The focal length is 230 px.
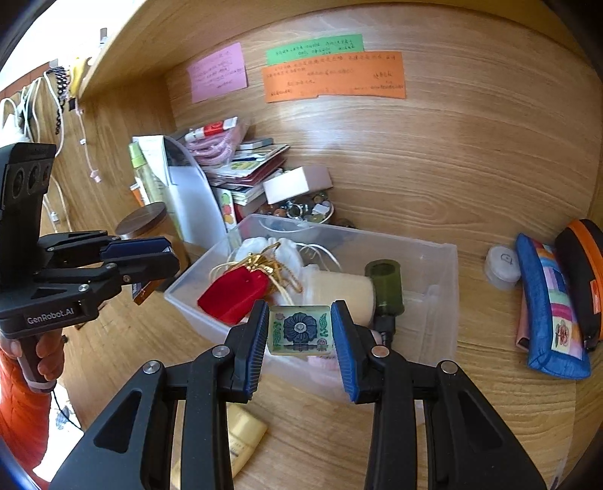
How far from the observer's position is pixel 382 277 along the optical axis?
0.216m

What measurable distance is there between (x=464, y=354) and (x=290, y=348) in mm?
197

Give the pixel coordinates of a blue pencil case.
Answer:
(550,320)

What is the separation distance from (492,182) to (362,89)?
0.678 ft

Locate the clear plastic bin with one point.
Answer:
(433,264)

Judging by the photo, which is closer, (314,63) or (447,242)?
(314,63)

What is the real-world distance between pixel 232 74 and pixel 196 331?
0.395m

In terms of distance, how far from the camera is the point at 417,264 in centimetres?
22.8

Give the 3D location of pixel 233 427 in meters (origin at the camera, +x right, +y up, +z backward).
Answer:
(-0.052, -0.142, -0.143)

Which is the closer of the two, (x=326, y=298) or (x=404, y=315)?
(x=326, y=298)

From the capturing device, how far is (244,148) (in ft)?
1.046

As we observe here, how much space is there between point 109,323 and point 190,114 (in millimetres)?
427

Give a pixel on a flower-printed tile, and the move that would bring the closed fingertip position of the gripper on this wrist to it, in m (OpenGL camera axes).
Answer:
[300, 331], offset (0.001, -0.005, 0.012)

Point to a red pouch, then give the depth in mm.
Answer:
(234,292), 234 mm

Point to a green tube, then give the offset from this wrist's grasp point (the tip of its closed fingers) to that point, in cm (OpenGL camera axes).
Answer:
(384, 288), offset (8.2, 0.1, -7.9)

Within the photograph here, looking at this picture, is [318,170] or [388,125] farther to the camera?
[318,170]

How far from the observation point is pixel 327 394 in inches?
6.72

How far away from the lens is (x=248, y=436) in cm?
13.8

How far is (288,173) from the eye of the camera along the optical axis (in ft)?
0.965

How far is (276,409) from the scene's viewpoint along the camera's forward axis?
0.176m

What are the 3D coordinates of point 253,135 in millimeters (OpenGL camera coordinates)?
(-76, 198, -361)

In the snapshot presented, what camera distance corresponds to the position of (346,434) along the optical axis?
0.484ft
